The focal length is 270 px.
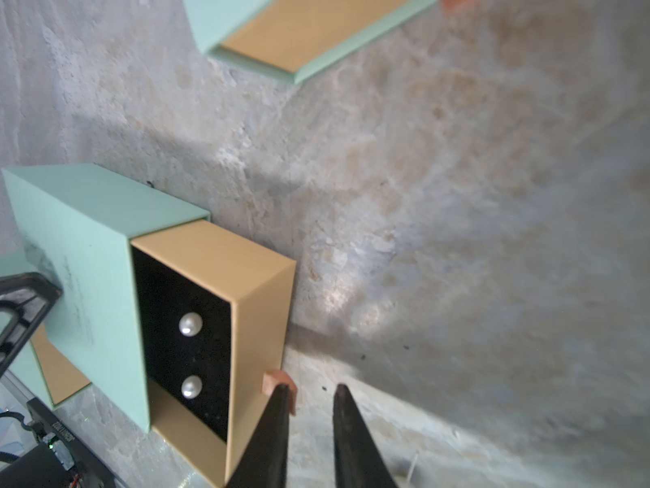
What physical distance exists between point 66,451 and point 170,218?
16.05 inches

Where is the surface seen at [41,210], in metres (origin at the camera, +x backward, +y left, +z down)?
(-0.109, 0.119, -0.013)

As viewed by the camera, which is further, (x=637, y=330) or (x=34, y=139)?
(x=34, y=139)

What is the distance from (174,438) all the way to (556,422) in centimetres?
14.0

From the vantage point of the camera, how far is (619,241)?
6.1 cm

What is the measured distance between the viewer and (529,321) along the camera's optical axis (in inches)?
2.87

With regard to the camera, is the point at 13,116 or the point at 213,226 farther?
the point at 13,116

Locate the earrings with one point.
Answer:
(189, 324)

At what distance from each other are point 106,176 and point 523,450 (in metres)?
0.191

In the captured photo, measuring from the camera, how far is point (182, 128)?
109 millimetres

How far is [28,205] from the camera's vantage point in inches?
4.50

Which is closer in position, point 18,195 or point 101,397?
point 18,195

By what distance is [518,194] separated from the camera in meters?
0.067

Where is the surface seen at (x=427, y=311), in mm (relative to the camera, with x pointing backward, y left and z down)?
(-84, -31, 19)

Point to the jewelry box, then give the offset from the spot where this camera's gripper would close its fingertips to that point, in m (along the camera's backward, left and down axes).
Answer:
(80, 271), offset (-0.013, 0.097, -0.040)

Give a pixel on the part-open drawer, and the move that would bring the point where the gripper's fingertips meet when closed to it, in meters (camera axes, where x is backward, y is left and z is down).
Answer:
(252,287), offset (0.015, 0.018, -0.039)

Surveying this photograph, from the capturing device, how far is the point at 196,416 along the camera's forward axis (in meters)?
0.127

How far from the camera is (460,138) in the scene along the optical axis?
6.9 cm

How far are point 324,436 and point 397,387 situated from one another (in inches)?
1.87

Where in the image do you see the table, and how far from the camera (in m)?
[490,212], 0.070 m

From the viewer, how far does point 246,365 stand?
87mm
